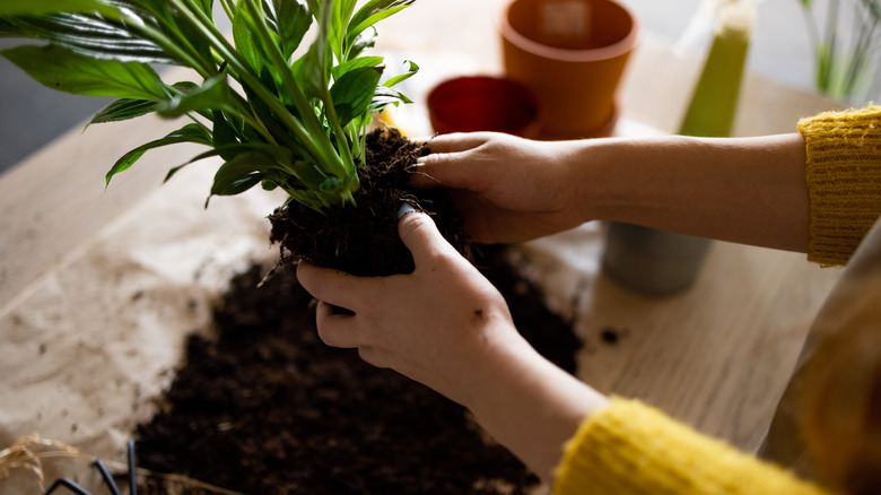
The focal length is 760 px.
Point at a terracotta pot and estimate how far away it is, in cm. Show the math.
Pixel: (483, 106)
Edges: (428, 102), (541, 112)
Size in pixels = √((541 - 428)² + (112 - 102)²) = 113 px
Actual size ≈ 10.8 cm
Depth = focal length · actual size / size in pixels = 760 · 10.8 / 113 = 72.6 cm
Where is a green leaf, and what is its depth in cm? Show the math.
Pixel: (167, 140)
Edges: (104, 176), (206, 129)
Size in pixels = √((206 - 104)² + (176 - 129)²) = 112 px
Actual size ≈ 6.4 cm
Depth = focal length · actual size / size in pixels = 760 · 6.4 / 112 = 43.4 cm
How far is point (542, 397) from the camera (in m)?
0.385
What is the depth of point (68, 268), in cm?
69.1
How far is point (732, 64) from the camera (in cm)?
64.6
